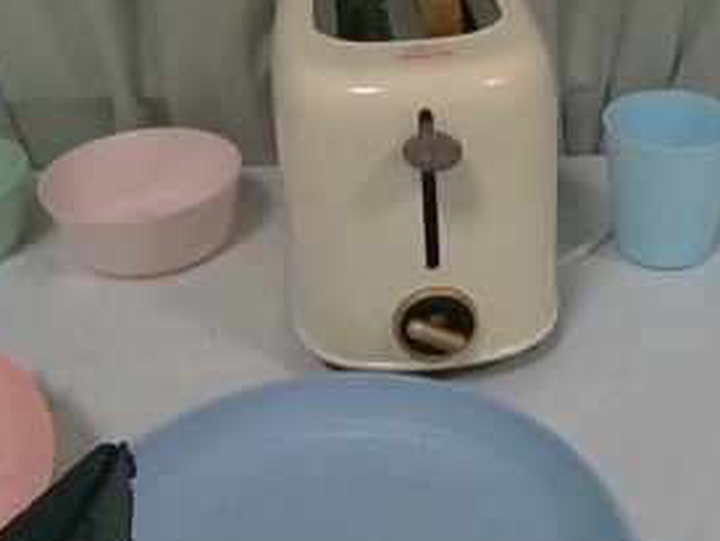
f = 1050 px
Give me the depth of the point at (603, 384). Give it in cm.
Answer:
about 50.9cm
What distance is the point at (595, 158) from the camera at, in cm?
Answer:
about 69.7cm
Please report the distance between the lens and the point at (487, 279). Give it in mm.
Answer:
about 474mm
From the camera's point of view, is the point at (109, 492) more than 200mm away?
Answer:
no
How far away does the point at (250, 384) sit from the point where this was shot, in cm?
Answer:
about 52.7cm
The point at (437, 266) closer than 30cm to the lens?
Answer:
no
